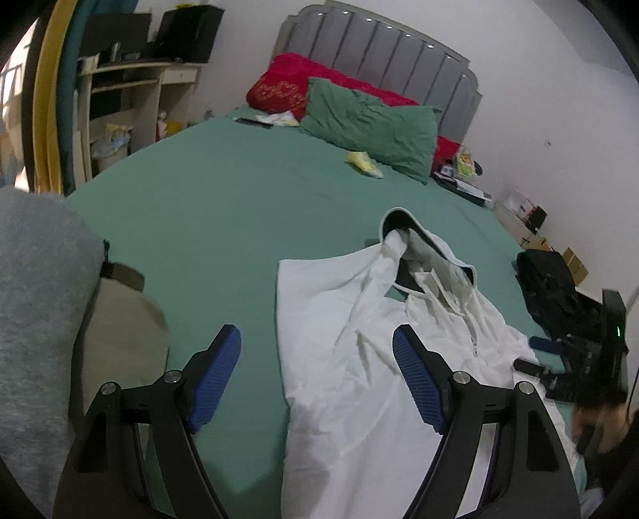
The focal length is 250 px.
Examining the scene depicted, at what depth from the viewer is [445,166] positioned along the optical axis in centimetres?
111.7

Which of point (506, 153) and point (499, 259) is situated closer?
point (499, 259)

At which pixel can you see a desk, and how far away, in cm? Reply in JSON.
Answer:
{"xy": [136, 96], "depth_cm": 94.1}

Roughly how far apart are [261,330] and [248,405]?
82 mm

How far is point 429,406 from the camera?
69mm

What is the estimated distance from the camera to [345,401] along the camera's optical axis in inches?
8.31

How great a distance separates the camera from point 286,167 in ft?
1.922

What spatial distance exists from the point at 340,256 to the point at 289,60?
4.103ft

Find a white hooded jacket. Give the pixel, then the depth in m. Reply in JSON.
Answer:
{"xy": [359, 359], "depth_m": 0.253}

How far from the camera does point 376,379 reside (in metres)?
0.238

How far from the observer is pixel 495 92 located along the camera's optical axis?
3.733ft

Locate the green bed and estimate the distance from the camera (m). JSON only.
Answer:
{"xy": [224, 208], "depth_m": 0.383}

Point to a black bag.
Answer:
(555, 290)

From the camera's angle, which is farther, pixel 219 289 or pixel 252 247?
pixel 252 247

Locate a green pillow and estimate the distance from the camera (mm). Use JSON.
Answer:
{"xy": [371, 124], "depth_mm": 900}

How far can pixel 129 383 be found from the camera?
114mm

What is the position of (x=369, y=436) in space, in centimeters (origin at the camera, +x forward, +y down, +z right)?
(18.6, 16.5, 5.1)

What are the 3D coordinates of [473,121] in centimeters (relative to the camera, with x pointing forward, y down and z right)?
(134.5, -105.2, 118.7)

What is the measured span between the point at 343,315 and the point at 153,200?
353 mm

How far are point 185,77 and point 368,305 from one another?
1638mm

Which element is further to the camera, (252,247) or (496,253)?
(496,253)

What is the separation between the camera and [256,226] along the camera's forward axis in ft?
1.219
